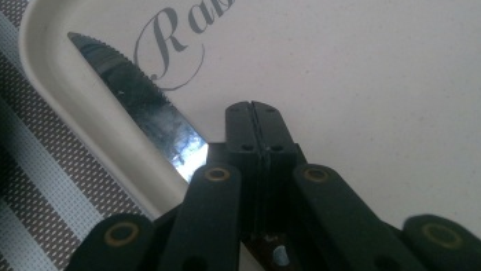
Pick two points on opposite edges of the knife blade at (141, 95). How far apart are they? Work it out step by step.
Actual size ≈ 1.5 cm
Opposite edges: (126, 109), (154, 84)
Size in the image = √((154 − 126)² + (109 − 84)²) = 38 px
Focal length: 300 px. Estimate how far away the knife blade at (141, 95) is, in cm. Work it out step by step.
Depth = focal length × actual size / size in the image = 300 × 1.5 / 38 = 11.8 cm
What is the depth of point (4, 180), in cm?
11.4
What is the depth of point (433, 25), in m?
0.126
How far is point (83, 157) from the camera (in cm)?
11.5
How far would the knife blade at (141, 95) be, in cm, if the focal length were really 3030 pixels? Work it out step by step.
Depth = focal length × actual size / size in the image = 3030 × 1.5 / 38 = 119.6 cm
